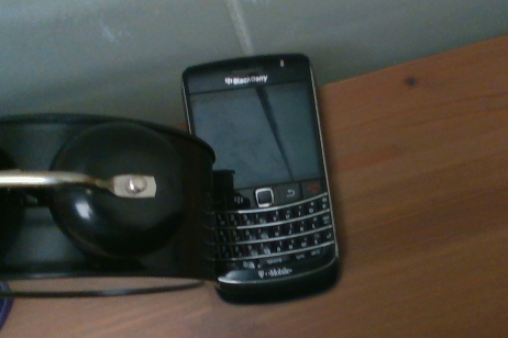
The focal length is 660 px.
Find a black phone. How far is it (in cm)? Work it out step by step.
Pixel: (250, 105)
Edge pixels: (244, 57), (280, 299)
Apparent size = √((280 − 244)² + (299 − 57)²) = 245 px
Physical size ≈ 11.0 cm
Distance from the camera = focal length × physical size ÷ apparent size = 660 × 11.0 ÷ 245 = 29.6 cm
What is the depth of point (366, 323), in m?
0.315
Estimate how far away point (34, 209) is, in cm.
21.3
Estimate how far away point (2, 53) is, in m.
0.258
